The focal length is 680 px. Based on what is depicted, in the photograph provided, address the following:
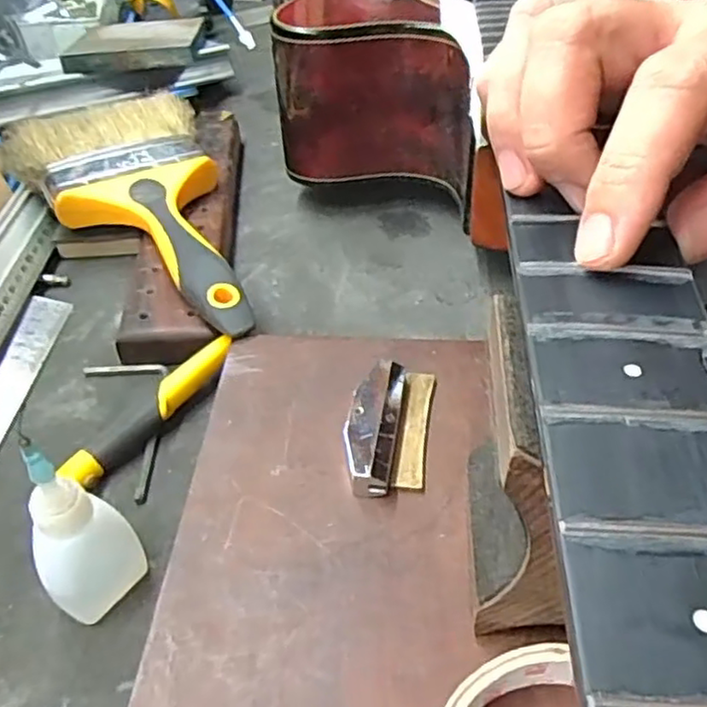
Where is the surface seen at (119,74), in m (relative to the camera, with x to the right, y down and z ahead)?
(-0.183, -0.218, 0.532)

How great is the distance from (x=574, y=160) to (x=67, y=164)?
1.075 ft

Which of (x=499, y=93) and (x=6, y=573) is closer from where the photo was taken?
(x=499, y=93)

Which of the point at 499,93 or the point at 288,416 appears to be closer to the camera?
the point at 499,93

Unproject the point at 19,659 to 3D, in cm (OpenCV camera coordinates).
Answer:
(-12.1, 11.0, 24.8)

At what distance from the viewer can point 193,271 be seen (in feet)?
1.167

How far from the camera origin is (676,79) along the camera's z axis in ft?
0.566

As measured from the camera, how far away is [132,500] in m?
0.296

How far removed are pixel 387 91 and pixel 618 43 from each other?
0.748 feet

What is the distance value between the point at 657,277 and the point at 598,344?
0.120ft

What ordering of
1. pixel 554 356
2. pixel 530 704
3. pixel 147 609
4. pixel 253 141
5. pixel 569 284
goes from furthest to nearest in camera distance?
pixel 253 141 > pixel 147 609 > pixel 530 704 > pixel 569 284 > pixel 554 356

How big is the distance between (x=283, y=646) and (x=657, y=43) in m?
0.218

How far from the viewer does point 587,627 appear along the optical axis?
11.6 cm

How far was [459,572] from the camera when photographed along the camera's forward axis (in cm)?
23.9

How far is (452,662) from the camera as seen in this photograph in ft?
0.711

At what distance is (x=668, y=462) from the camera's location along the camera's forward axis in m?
0.141

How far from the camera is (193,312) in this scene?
35.5 cm

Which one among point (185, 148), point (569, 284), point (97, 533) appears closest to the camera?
point (569, 284)

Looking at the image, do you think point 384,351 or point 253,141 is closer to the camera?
point 384,351

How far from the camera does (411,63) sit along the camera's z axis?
15.28 inches

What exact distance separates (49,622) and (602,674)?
0.218 m

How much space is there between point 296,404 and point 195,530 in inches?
2.83

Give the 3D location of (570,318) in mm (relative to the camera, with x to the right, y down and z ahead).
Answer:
(57, -9, 176)
